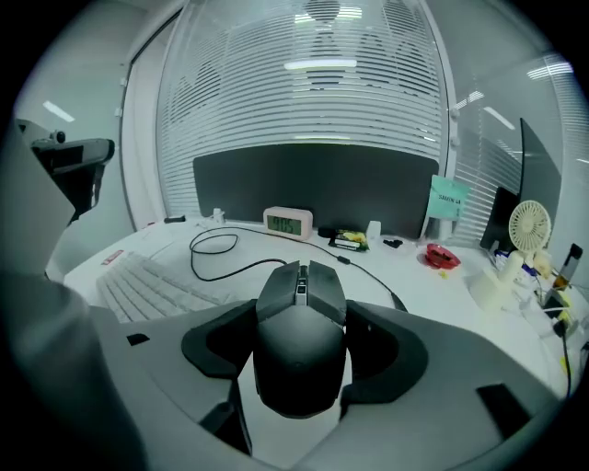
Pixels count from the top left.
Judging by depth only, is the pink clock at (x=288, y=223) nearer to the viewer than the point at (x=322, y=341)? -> no
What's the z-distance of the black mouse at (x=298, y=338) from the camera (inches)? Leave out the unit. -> 2.7
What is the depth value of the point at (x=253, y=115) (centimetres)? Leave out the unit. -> 37.6
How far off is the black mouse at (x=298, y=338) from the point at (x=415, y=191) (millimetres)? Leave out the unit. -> 431
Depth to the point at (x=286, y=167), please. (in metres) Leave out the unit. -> 0.364
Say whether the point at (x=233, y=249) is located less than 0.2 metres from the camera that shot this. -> no
